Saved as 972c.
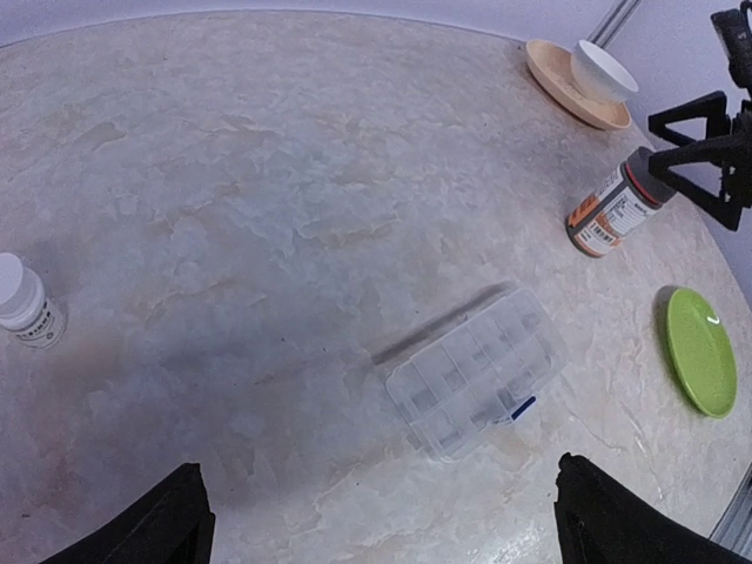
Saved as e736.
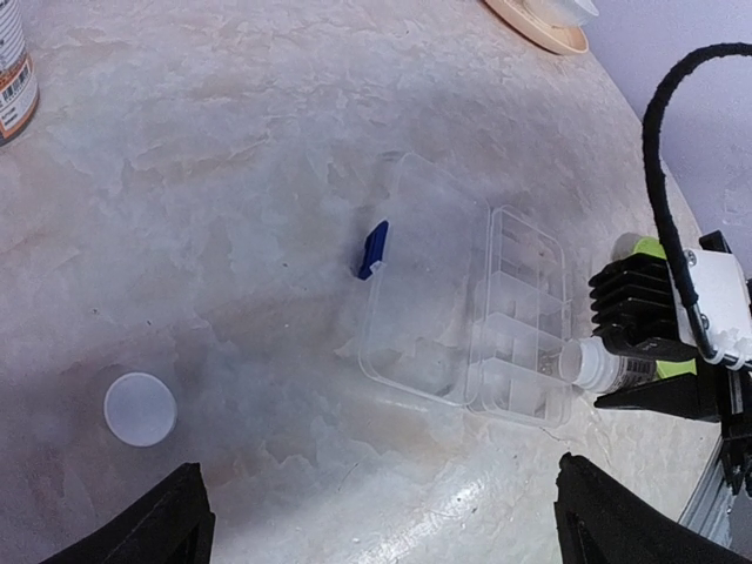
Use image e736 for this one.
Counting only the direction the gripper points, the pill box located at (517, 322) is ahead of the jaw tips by 5.7 in.
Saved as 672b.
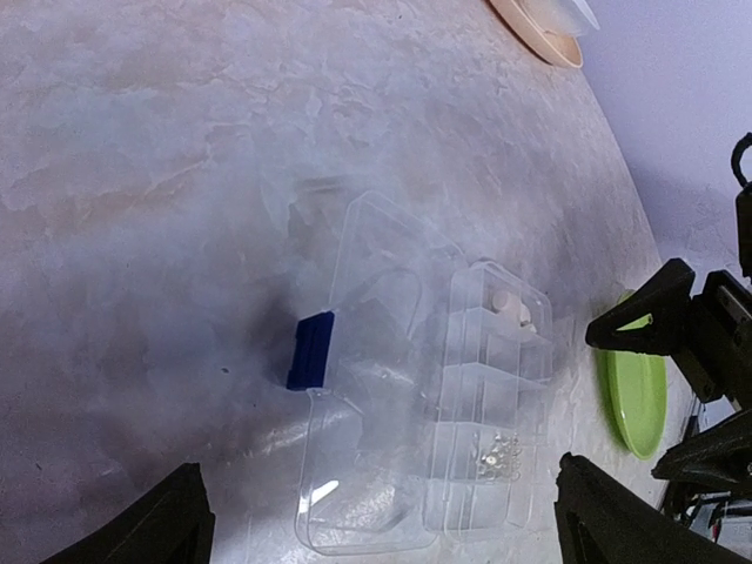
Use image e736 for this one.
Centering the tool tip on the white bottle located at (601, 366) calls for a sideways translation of 4.7 in right.
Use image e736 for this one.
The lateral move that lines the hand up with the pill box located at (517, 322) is 3.3 in right.
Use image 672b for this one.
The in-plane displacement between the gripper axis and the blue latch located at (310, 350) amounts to 0.9 in left and 0.3 in up.
